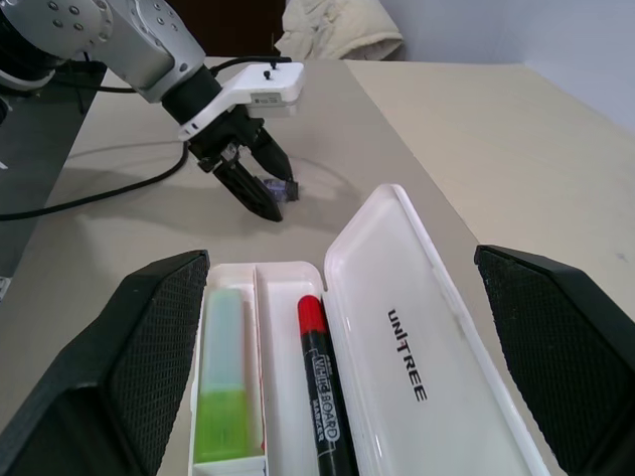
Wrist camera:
**Question:** How far back is pixel x=248, y=141 relative to the yellow-green cap at x=223, y=397, as seen by the camera?
(A) 0.44m
(B) 0.10m
(C) 0.05m
(D) 0.21m
**Answer:** (B) 0.10m

**Question:** Pixel x=479, y=195 and pixel x=365, y=51: which of them is farther from the lens?
(A) pixel x=365, y=51
(B) pixel x=479, y=195
**Answer:** (A) pixel x=365, y=51

**Question:** Determine whether pixel x=595, y=338 is positioned at a distance of less than 0.11m from the camera.
(A) Yes
(B) No
**Answer:** (A) Yes

**Question:** Which has more distance from the camera: pixel x=147, y=181 or pixel x=125, y=234?
(A) pixel x=147, y=181
(B) pixel x=125, y=234
**Answer:** (A) pixel x=147, y=181

**Question:** distance from camera to pixel x=40, y=35?
(A) 0.11m
(B) 0.23m
**Answer:** (B) 0.23m

**Question:** What's the spatial distance between pixel x=479, y=195 and the yellow-green cap at x=223, y=397?
(A) 0.22m
(B) 0.15m
(C) 0.33m
**Answer:** (C) 0.33m

